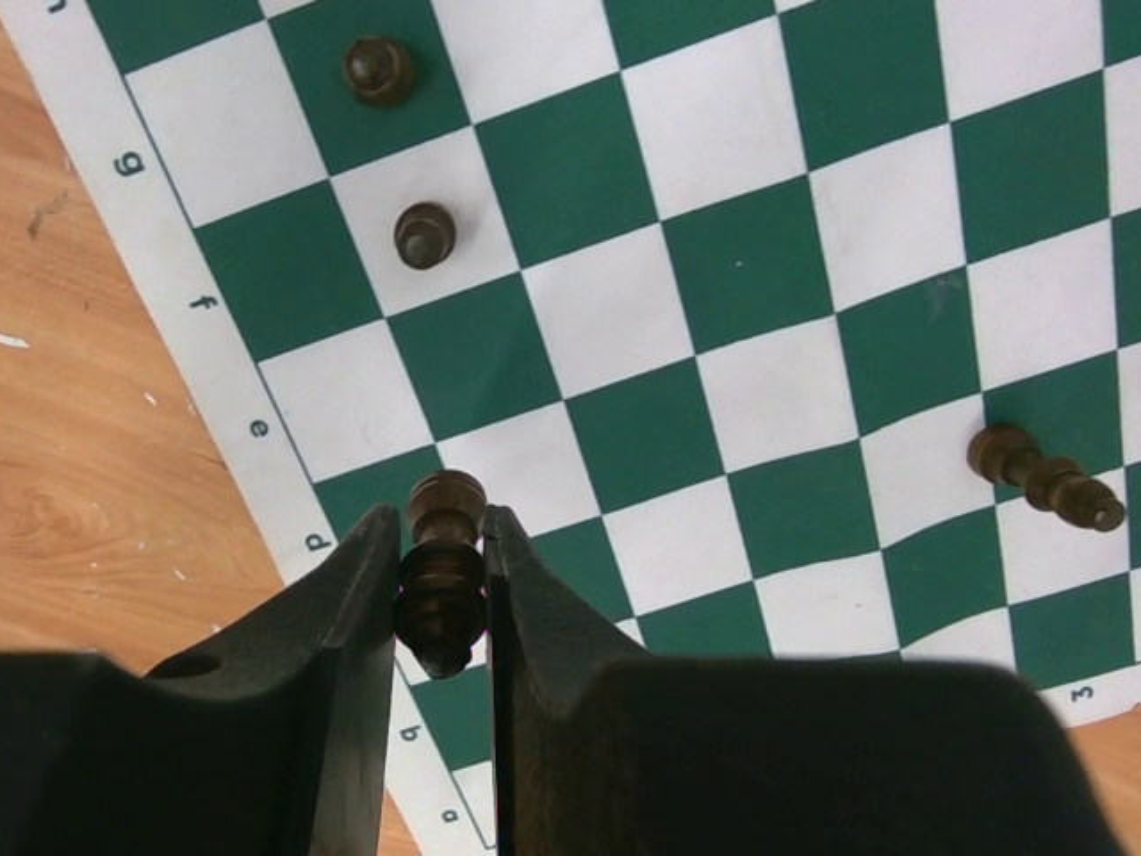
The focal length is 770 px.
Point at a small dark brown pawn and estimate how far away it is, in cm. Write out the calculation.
Position in the image: (426, 227)
Edges: (425, 202), (425, 268)
Size in the image = 268 − 202 = 66 px
Physical size ≈ 1.6 cm
Distance = focal length × physical size / size in the image = 770 × 1.6 / 66 = 18.7 cm
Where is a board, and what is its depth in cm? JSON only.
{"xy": [819, 209], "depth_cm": 19.3}
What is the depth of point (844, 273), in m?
0.199
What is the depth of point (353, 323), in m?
0.202
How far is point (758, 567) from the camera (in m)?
0.230
